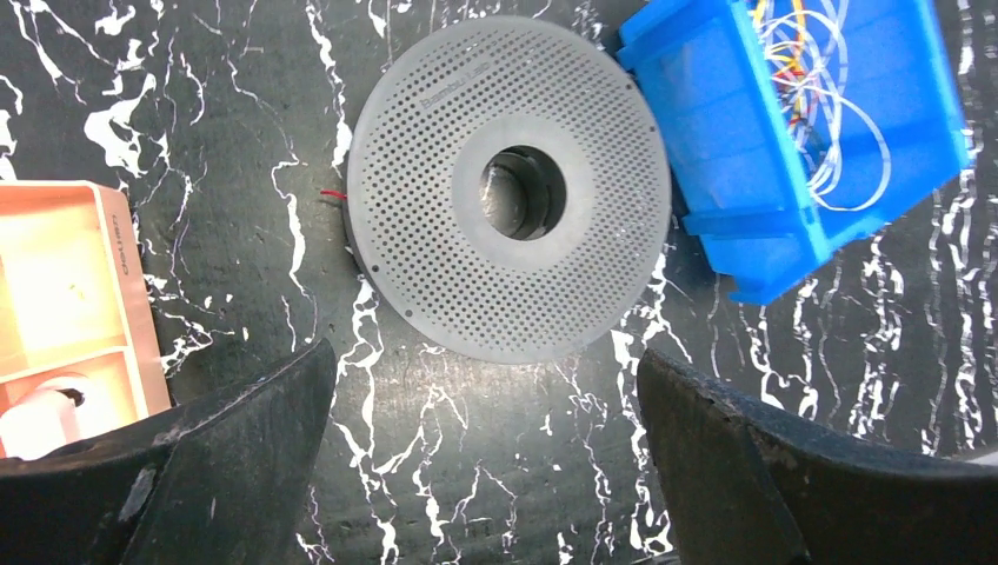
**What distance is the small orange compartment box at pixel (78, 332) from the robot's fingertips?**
0.258 m

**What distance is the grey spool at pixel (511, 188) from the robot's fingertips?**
0.228 m

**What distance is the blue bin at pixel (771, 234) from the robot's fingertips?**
0.258 m

